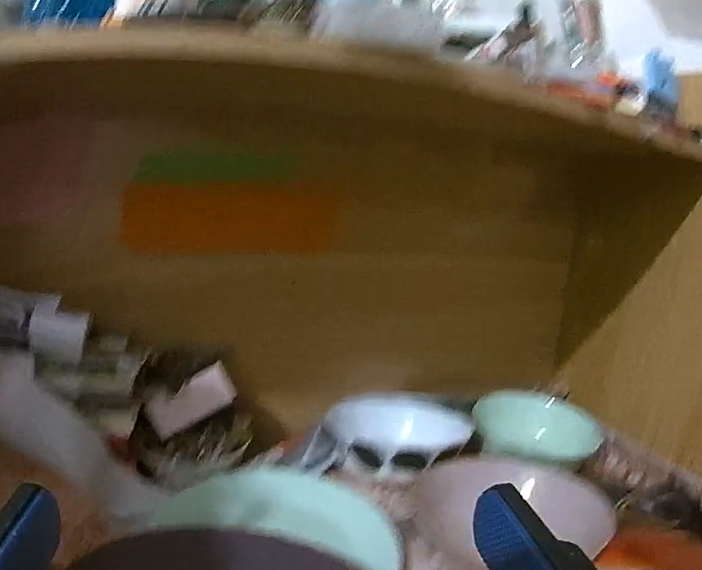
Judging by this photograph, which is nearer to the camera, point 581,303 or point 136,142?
point 136,142

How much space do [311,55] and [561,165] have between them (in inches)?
16.79

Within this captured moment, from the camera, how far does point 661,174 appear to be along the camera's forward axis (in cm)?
45.7

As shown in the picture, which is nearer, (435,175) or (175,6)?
(175,6)

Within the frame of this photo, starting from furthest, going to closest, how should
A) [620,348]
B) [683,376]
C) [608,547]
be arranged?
[620,348], [683,376], [608,547]

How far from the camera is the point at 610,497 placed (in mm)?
447

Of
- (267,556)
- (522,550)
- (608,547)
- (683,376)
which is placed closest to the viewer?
(522,550)

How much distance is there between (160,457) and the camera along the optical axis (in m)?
0.364

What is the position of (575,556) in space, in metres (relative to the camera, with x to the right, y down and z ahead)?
(0.044, 0.048, 0.076)

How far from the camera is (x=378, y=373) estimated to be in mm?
527

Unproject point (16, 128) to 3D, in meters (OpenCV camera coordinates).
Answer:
(-0.278, -0.146, 0.347)

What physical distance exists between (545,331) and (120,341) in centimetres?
48.9

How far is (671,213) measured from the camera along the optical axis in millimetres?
446

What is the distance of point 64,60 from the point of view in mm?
204

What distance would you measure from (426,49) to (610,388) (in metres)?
0.446

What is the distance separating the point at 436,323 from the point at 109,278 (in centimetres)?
33.6

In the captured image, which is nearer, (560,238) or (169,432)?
(169,432)

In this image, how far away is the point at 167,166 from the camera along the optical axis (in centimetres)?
40.7

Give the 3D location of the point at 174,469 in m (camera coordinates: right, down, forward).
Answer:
(-0.138, 0.146, 0.361)

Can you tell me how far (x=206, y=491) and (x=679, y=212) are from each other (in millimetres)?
523

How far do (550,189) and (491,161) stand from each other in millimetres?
95

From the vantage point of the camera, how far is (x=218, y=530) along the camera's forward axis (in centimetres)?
30.2

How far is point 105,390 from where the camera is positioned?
0.316 m
